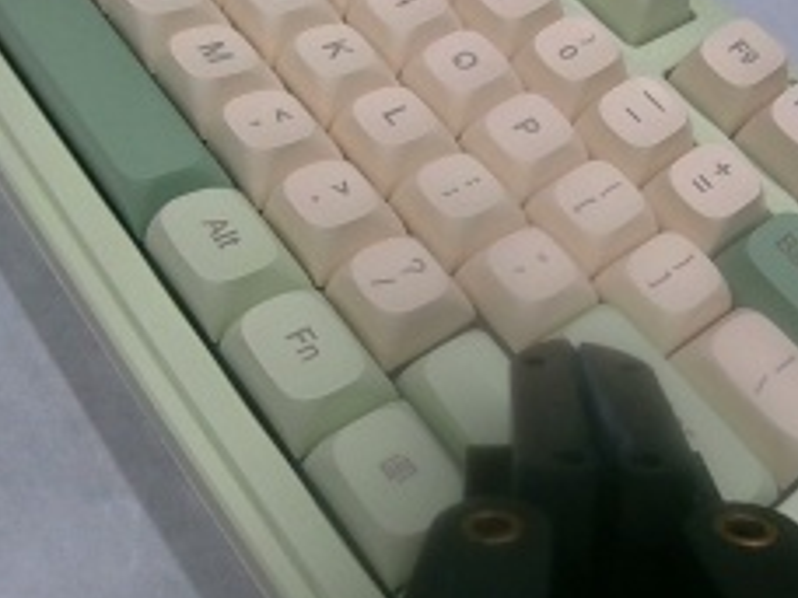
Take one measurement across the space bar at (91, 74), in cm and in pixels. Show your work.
True span: about 1.7 cm
Edge pixels: (45, 108), (128, 49)
Span in the image = sqrt((128 - 45)^2 + (108 - 49)^2) = 102 px
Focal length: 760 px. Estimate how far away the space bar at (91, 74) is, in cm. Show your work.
Distance = focal length * true span / span in the image = 760 * 1.7 / 102 = 12.7 cm
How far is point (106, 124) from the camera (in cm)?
12.3
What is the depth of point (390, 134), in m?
0.131
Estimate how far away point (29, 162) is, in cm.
12.6
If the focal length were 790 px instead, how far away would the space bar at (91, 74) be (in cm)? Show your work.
Distance = focal length * true span / span in the image = 790 * 1.7 / 102 = 13.2 cm
